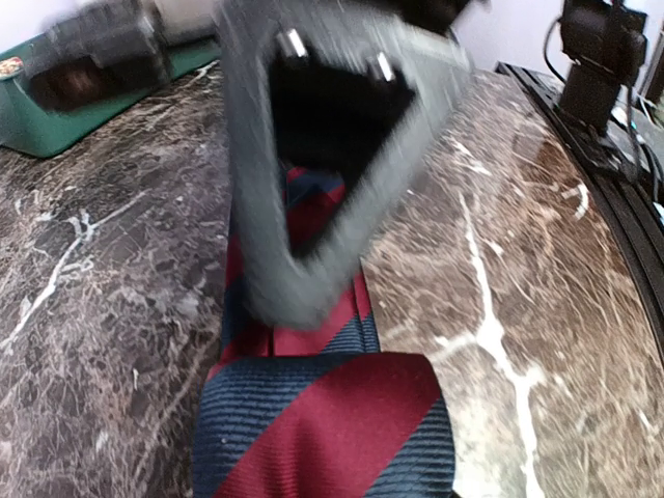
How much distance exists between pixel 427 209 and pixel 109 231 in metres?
0.183

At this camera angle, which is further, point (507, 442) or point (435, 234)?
point (435, 234)

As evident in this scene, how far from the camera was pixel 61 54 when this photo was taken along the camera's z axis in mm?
79

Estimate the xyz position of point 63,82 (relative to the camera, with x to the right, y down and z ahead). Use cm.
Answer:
(-9.0, -5.8, 9.1)

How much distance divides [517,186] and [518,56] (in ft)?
1.403

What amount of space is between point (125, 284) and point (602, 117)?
42.4cm

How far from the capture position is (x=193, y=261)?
16.5 cm

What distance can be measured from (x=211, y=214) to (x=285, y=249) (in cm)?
12.5

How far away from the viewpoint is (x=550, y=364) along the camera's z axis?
0.425ft

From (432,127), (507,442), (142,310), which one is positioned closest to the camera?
(432,127)

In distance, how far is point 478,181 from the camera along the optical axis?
0.221 metres

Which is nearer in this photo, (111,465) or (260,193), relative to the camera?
(260,193)

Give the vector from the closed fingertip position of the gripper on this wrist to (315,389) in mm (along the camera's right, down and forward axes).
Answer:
(-4, -29, -31)

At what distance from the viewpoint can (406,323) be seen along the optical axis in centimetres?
14.5

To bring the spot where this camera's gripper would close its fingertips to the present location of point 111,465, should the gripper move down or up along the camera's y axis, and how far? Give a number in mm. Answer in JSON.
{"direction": "down", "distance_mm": 24}

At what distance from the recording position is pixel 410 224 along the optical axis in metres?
0.188

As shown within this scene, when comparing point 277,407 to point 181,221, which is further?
point 181,221

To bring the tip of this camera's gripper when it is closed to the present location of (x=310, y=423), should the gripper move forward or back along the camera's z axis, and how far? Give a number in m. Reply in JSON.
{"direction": "back", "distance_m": 0.034}

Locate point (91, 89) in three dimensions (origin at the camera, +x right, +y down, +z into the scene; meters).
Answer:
(-0.084, -0.058, 0.102)

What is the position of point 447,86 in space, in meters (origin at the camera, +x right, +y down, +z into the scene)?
(0.030, -0.040, 0.076)

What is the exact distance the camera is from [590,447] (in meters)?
0.101

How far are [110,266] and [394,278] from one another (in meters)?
0.142

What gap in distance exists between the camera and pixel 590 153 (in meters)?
0.252

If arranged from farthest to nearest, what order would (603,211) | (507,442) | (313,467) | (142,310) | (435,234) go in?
(603,211), (435,234), (142,310), (507,442), (313,467)

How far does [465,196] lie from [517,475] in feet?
0.524

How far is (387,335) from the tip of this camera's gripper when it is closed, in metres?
0.058

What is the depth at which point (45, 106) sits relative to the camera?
0.098 m
